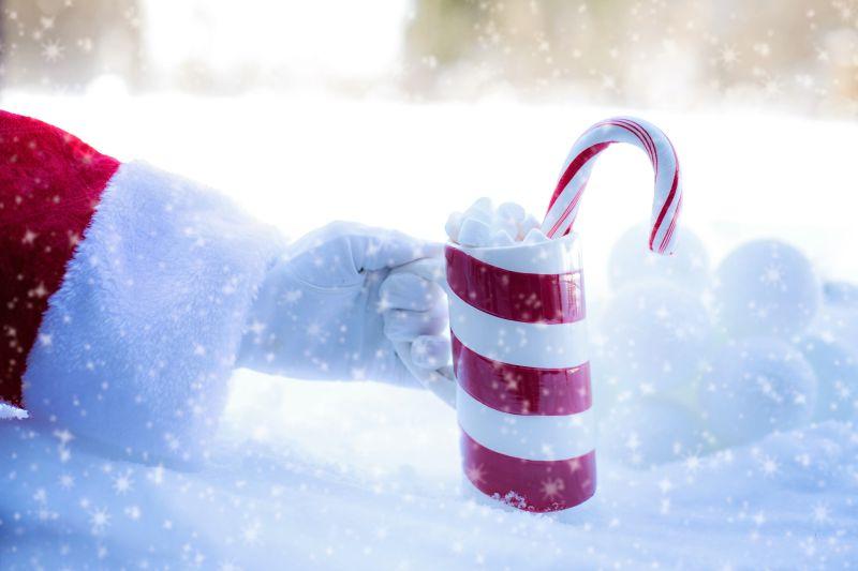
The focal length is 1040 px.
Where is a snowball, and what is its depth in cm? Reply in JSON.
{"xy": [757, 390], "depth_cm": 67.3}
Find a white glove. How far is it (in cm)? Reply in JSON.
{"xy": [350, 310], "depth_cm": 61.5}
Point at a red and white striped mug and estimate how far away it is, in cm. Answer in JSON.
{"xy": [522, 373], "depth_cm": 55.0}
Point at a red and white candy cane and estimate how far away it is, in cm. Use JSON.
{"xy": [585, 166], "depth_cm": 57.7}
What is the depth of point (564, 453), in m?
0.560
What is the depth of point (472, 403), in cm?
57.0
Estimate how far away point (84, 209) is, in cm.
55.7
